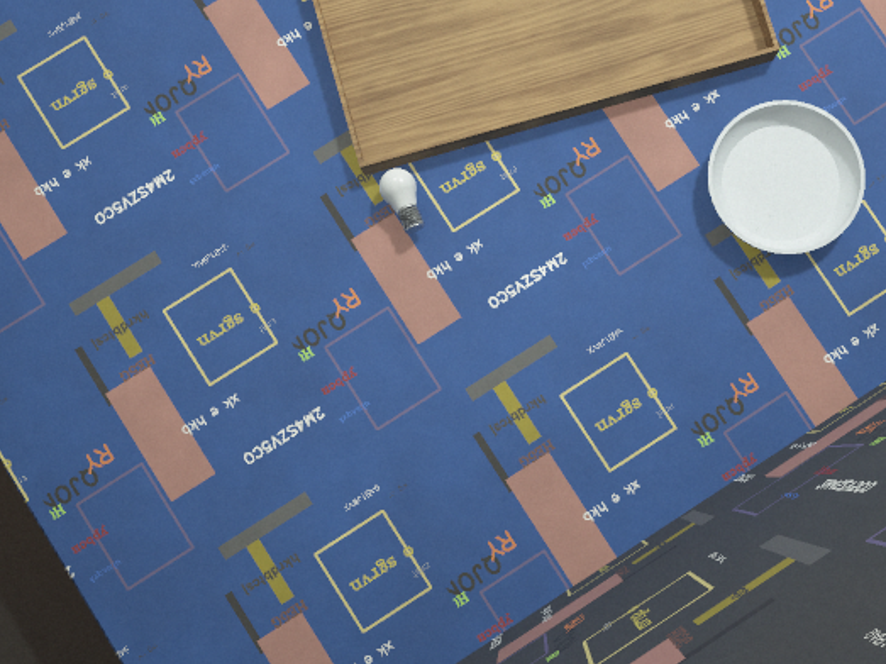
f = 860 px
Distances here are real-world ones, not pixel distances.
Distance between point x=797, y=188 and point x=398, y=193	218 millimetres
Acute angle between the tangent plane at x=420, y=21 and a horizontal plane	0°
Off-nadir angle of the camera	10°
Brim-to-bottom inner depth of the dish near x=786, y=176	11 millimetres
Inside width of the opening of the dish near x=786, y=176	81 millimetres
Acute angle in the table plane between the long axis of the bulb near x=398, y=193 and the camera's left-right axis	68°
